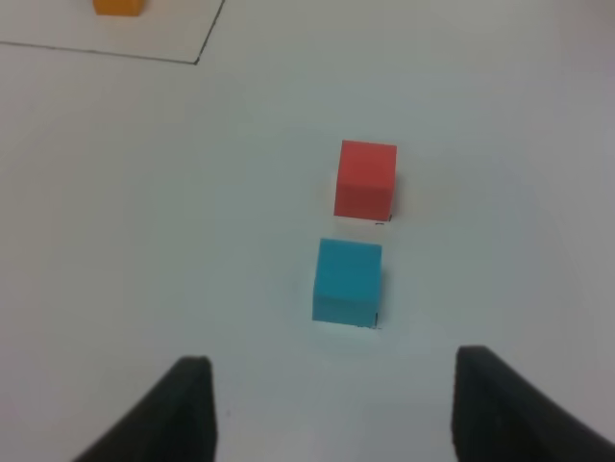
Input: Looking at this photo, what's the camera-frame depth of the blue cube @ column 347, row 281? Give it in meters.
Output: 0.368 m
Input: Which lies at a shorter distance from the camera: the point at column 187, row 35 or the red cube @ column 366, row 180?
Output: the red cube @ column 366, row 180
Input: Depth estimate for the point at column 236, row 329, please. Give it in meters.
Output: 0.389 m
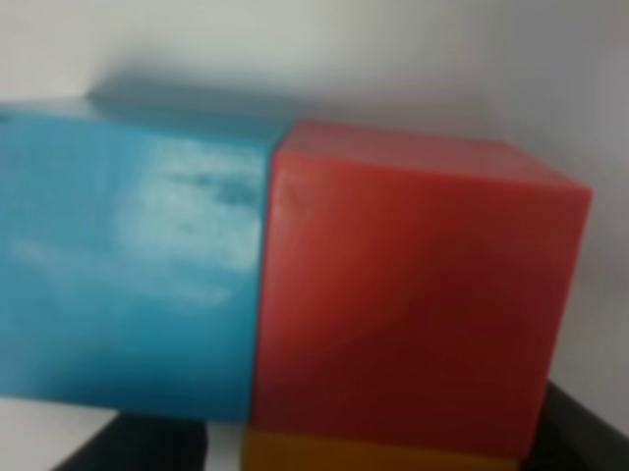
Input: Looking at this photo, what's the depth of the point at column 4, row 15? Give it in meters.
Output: 0.122 m
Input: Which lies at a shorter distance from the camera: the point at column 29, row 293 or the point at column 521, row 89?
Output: the point at column 29, row 293
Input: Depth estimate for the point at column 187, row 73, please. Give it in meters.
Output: 0.125 m
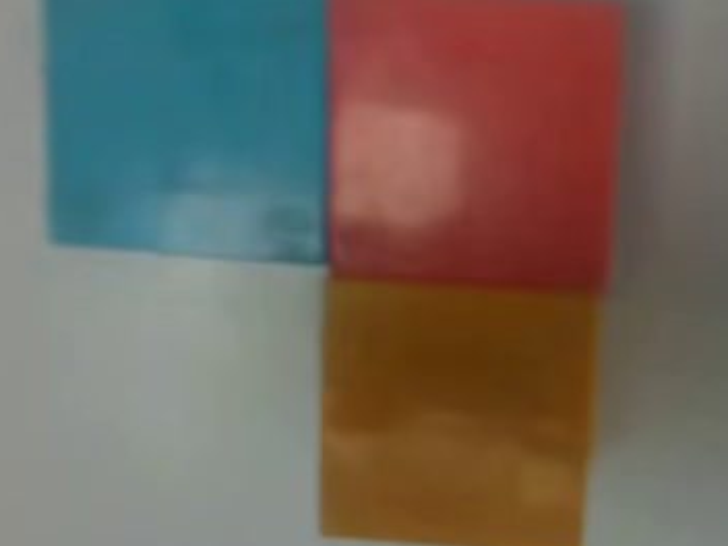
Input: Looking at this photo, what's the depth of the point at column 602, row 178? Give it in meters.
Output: 0.176 m
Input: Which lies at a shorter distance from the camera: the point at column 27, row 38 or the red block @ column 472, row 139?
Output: the red block @ column 472, row 139
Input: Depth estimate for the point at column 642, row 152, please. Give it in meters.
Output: 0.224 m
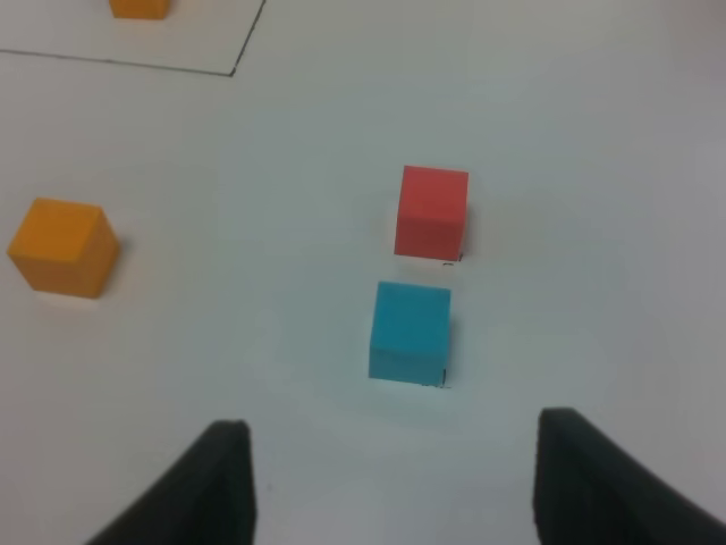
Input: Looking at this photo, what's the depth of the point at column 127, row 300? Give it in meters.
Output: 0.420 m
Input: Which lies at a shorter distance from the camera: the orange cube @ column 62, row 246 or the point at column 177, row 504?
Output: the point at column 177, row 504
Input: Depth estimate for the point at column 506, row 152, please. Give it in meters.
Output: 0.499 m
